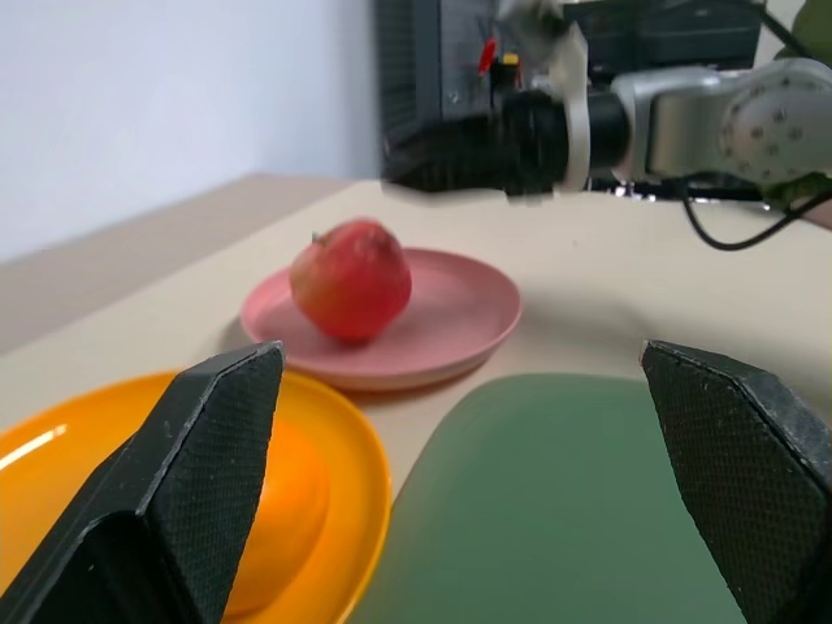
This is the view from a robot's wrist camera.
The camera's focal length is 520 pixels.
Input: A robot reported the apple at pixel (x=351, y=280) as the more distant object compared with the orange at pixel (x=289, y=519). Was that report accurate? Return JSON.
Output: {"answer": "yes"}
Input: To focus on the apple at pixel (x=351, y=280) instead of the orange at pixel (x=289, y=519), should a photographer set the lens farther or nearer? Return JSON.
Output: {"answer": "farther"}
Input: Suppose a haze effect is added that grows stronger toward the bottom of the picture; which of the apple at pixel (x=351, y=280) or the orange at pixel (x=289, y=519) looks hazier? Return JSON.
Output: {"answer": "the orange"}
